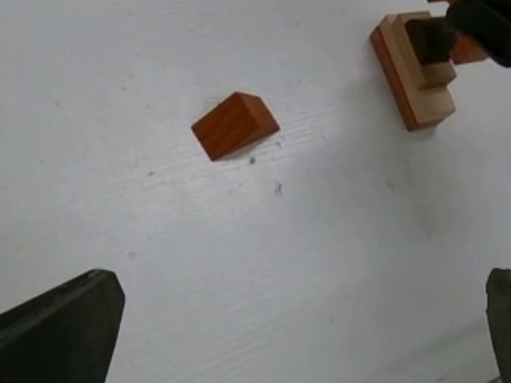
The lateral move that lines the hand up with the block at (242, 118) is 5 cm left.
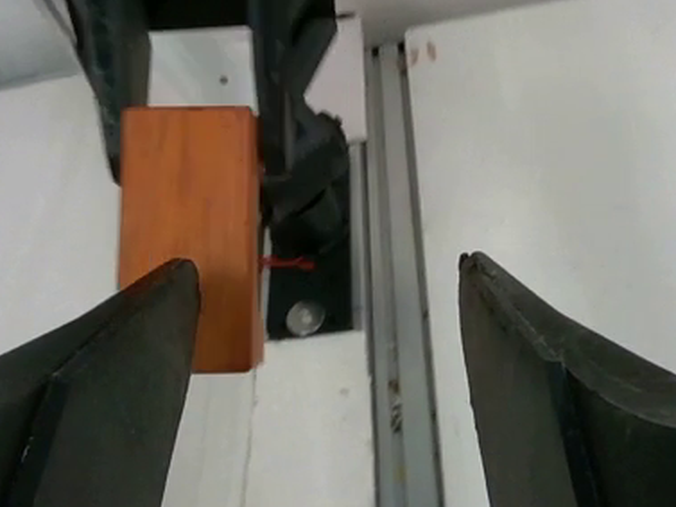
The lateral move that lines the hand up with the block at (189, 176) is 3 cm left.
